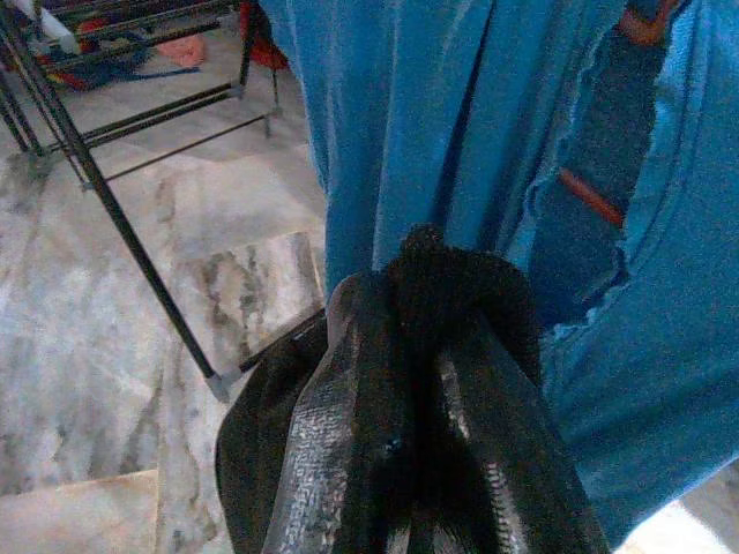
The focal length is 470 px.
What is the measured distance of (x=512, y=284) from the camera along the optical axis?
8.1 centimetres

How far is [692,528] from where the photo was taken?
0.729 metres

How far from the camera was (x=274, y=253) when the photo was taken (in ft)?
3.331

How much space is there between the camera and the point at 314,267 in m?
1.002

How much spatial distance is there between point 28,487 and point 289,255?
1.921 feet

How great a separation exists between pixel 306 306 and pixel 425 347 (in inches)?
34.72

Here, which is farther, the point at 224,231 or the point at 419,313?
the point at 224,231

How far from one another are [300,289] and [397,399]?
915mm

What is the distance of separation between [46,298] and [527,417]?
1.075m

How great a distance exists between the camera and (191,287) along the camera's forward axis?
3.104 feet

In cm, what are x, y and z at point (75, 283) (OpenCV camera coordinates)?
(-59.5, 1.3, 93.7)

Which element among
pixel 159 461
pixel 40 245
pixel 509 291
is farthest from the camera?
pixel 40 245

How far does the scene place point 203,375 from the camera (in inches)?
29.86

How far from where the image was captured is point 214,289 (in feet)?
3.110

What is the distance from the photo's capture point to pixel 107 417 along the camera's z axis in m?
0.783

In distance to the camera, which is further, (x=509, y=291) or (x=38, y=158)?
(x=38, y=158)

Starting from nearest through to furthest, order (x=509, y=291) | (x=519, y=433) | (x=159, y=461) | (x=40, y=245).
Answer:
(x=519, y=433) → (x=509, y=291) → (x=159, y=461) → (x=40, y=245)

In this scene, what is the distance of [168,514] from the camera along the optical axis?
27.50 inches

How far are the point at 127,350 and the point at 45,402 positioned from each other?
0.146 metres

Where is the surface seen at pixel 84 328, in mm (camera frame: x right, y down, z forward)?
(-541, 97, 879)

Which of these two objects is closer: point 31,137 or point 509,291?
point 509,291

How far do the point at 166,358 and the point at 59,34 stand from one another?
536mm

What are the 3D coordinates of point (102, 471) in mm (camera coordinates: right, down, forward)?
(-422, 304, 730)
